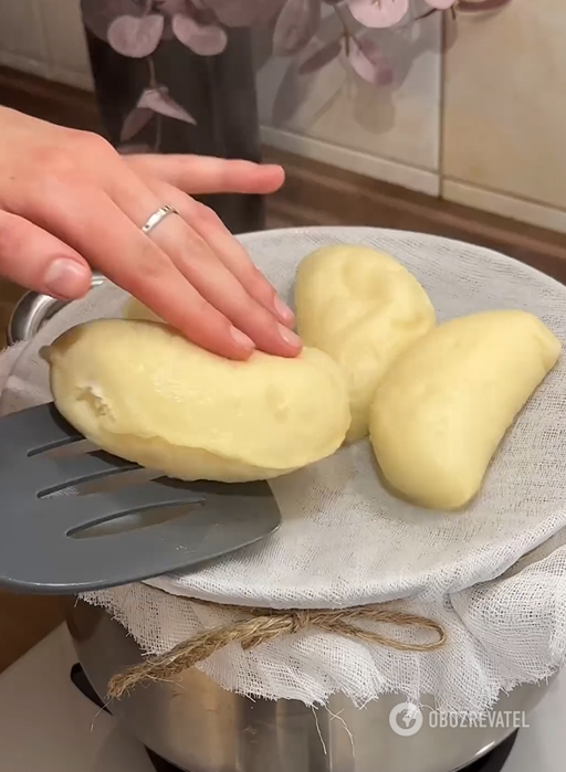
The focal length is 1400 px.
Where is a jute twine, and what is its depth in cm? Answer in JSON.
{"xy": [268, 632], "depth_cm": 48.7}
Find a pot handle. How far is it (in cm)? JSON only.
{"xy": [37, 313], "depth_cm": 64.5}
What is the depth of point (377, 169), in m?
0.80
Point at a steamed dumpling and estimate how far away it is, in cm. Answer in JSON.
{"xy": [197, 403], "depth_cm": 49.3}
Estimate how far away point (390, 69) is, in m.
0.73
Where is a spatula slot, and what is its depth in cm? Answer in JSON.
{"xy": [134, 520], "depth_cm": 50.3}
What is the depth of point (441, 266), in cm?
64.1
